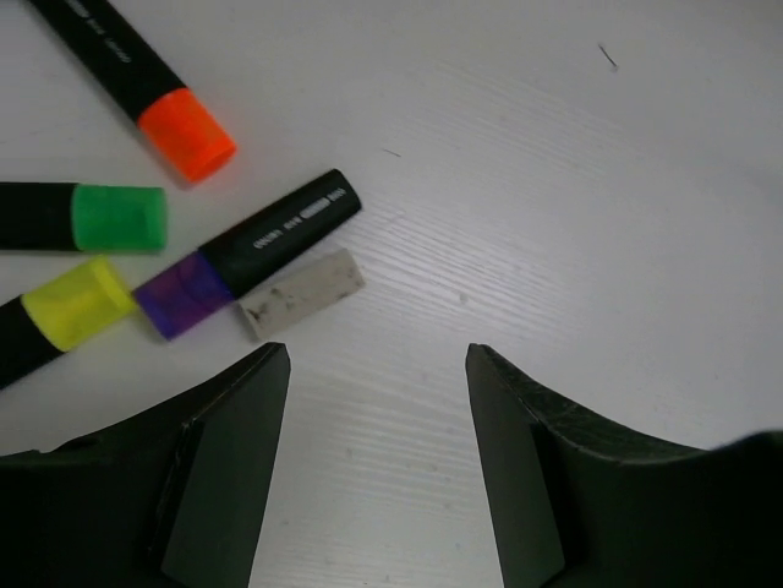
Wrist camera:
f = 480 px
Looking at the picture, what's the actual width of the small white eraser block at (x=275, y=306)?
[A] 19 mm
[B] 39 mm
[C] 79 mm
A
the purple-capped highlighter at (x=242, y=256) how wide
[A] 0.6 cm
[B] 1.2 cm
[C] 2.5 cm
C
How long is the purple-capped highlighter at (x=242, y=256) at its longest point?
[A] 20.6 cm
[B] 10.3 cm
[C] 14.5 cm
B
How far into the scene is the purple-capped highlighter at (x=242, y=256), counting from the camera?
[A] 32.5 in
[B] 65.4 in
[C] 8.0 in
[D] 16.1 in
C
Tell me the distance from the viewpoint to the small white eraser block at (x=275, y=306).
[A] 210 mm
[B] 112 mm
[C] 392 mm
A
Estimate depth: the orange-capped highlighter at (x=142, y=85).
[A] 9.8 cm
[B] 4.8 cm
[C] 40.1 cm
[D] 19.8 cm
D
